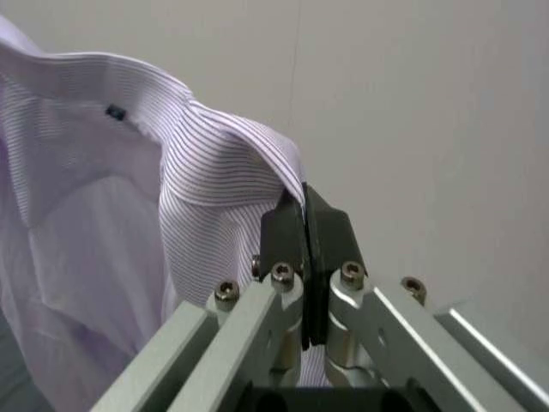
Looking at this photo, is the spot at pixel (271,216) or the spot at pixel (246,198) farther from where the picture was taken?

the spot at pixel (246,198)

Tell me if the spot at pixel (138,51) is farther away than the spot at pixel (286,169). Reply YES or NO.

YES

Estimate the camera's range to the spot at pixel (395,271). A rough figure will do.

581 millimeters

